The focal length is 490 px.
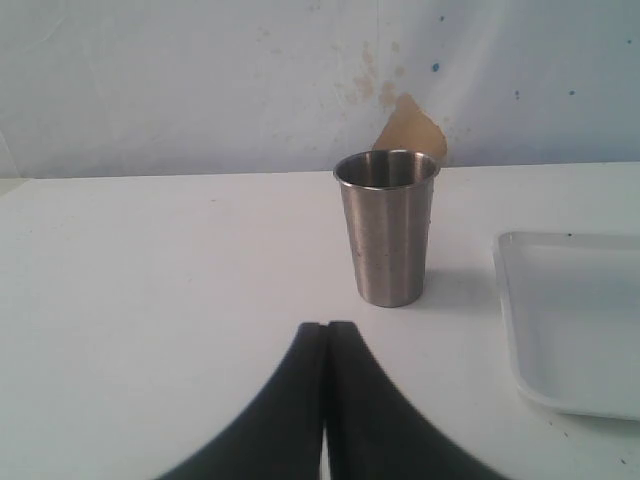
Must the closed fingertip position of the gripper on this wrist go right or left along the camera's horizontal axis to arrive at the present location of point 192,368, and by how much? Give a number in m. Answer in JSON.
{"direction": "left", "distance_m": 0.100}

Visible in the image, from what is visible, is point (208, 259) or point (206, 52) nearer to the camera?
point (208, 259)

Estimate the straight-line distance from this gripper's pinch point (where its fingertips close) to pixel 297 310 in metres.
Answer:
0.325

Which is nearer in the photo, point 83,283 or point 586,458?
point 586,458

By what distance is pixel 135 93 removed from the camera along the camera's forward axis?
76.0cm

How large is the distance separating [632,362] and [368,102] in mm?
479

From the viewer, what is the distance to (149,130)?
787mm

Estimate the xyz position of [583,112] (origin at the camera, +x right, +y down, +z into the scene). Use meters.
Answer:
(0.365, -0.145, 0.684)

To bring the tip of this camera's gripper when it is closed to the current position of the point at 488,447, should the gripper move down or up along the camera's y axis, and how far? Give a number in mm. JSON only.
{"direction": "down", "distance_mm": 108}

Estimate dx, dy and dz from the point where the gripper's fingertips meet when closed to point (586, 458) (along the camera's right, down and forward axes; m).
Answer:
(0.155, 0.109, 0.170)

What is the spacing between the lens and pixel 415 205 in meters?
0.366

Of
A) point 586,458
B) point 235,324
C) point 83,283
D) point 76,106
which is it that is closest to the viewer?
point 586,458

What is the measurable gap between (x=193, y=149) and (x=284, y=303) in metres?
0.426

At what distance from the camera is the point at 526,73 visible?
670 mm

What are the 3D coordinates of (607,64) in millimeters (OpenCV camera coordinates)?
(378, -201, 651)

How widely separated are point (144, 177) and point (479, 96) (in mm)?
514

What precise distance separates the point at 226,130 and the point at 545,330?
0.547 meters

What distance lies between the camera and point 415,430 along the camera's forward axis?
7.3cm

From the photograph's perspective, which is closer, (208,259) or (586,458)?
(586,458)

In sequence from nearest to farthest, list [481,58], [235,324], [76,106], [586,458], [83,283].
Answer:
[586,458], [235,324], [83,283], [481,58], [76,106]

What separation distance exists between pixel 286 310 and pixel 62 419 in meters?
0.186

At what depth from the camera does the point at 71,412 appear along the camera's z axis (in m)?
0.358

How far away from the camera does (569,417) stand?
0.316 m

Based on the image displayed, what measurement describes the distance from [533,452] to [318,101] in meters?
0.545

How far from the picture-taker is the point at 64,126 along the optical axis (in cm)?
80.6

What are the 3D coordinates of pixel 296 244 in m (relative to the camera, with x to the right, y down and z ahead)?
(-0.024, 0.030, 0.545)

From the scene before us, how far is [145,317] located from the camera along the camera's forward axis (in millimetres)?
450
